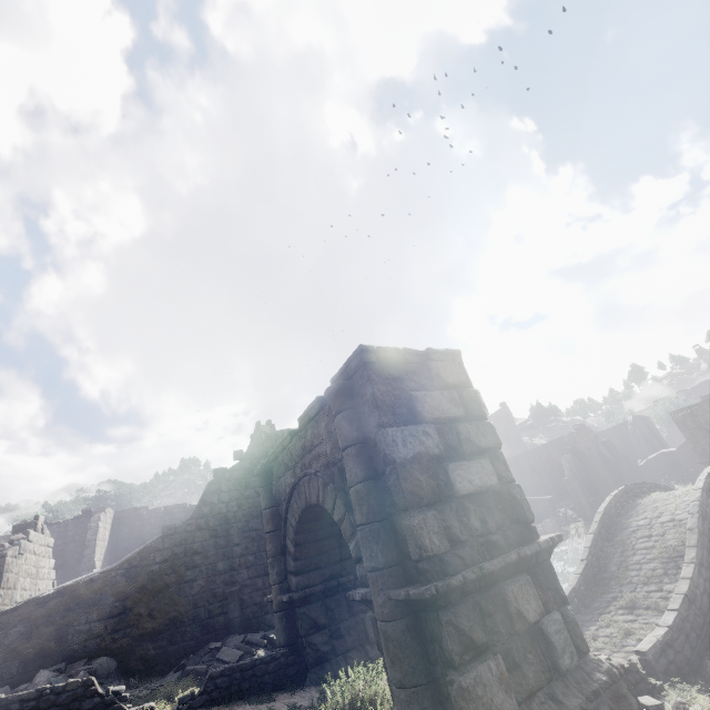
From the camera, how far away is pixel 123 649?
11.3m

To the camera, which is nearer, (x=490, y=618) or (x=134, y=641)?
(x=490, y=618)

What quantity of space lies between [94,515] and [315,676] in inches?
995

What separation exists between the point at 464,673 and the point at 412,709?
897 mm

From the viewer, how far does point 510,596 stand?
511 centimetres

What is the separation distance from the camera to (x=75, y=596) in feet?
37.7

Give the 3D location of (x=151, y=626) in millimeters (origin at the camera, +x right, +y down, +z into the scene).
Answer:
(-6738, 8978, 11750)

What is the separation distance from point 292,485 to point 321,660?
407cm

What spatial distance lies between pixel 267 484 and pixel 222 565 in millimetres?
5490

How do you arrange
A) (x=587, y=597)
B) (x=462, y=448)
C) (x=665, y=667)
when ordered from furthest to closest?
1. (x=587, y=597)
2. (x=665, y=667)
3. (x=462, y=448)

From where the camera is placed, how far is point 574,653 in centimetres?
514

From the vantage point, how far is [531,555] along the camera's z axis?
18.4 ft

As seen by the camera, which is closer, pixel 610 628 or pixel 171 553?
pixel 610 628

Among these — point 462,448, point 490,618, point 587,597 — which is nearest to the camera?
point 490,618

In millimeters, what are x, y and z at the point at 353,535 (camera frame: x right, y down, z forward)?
(-31, 3315, 6527)

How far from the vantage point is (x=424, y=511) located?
209 inches

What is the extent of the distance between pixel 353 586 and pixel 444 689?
5.52 metres

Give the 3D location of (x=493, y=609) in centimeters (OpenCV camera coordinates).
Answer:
(194, 358, 500)

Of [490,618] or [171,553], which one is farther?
[171,553]

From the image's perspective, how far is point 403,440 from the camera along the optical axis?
5.68 m

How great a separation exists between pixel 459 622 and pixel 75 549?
3342 centimetres

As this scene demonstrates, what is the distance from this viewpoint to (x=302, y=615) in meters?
8.73

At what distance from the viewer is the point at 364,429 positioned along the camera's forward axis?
625 centimetres
